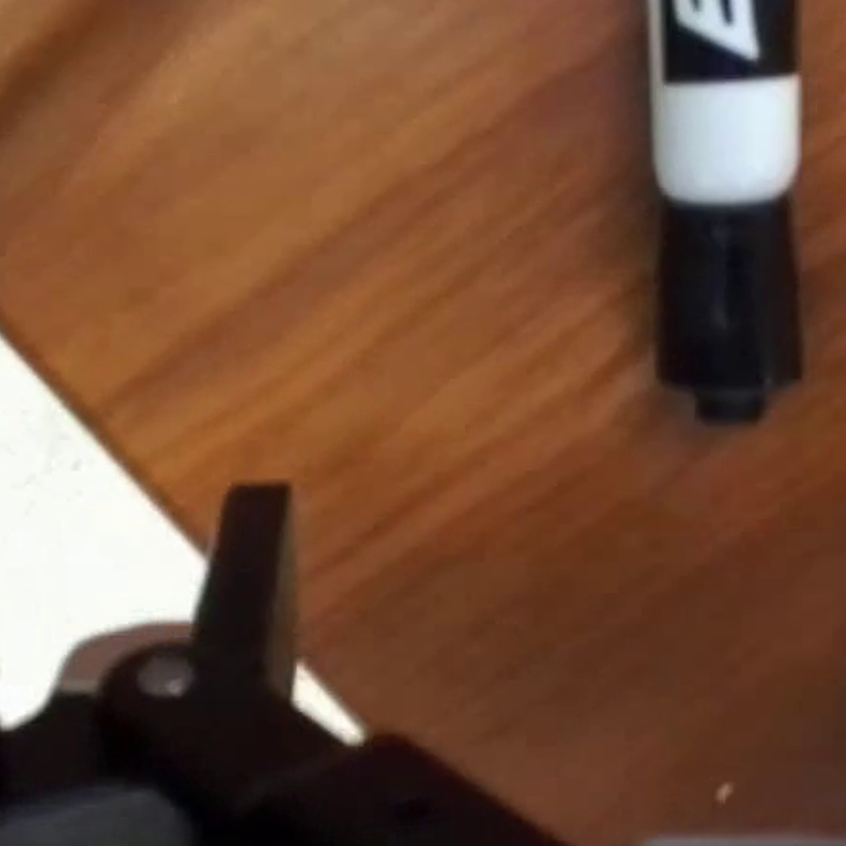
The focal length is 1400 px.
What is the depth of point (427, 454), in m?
0.186
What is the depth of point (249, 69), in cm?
17.3
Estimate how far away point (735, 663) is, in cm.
19.1
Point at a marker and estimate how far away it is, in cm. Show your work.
Pixel: (745, 60)
Endpoints: (650, 49), (798, 47)
Apparent size = √((798 − 650)² + (49 − 47)²) = 148 px
Physical size ≈ 1.7 cm
Distance = focal length × physical size / apparent size = 1400 × 1.7 / 148 = 16.1 cm
